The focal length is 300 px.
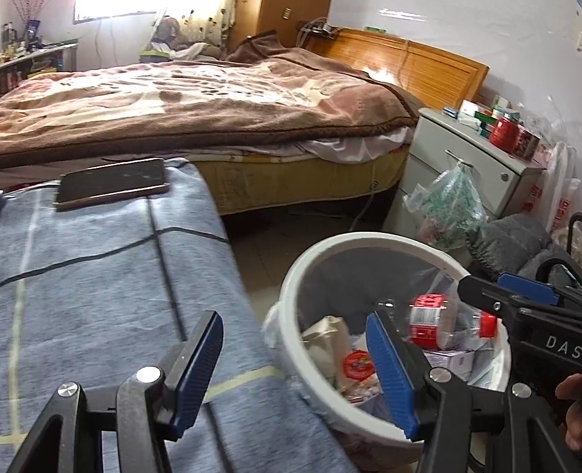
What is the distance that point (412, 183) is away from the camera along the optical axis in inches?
36.44

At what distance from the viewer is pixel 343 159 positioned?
0.84 meters

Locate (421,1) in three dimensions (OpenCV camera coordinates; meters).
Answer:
(0.701, -1.273, 1.105)

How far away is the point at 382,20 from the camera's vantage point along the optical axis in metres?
1.38

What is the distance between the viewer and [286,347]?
0.689ft

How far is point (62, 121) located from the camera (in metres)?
0.64

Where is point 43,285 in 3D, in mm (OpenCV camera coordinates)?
(-229, 44, 200)

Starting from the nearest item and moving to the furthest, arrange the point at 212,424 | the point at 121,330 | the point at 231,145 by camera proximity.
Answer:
the point at 212,424 < the point at 121,330 < the point at 231,145

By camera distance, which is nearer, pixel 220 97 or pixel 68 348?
pixel 68 348

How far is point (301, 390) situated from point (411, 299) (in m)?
0.21

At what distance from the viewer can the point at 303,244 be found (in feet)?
3.55

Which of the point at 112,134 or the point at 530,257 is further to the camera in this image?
the point at 112,134

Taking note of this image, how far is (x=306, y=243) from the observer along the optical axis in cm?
108.9

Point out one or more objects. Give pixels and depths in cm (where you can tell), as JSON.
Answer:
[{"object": "red-lidded cup", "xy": [358, 362], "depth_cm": 25.2}, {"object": "bed", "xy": [176, 109]}, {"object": "blue-cloth table", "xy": [81, 293], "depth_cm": 20.5}, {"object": "phone", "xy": [111, 182], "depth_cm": 32.9}, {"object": "red-labelled clear bottle", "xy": [428, 325]}]

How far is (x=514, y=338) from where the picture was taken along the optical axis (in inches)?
4.28

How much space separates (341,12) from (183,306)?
2244 mm

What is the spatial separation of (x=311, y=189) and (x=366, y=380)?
67.3 cm

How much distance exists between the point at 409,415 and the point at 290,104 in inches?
43.61
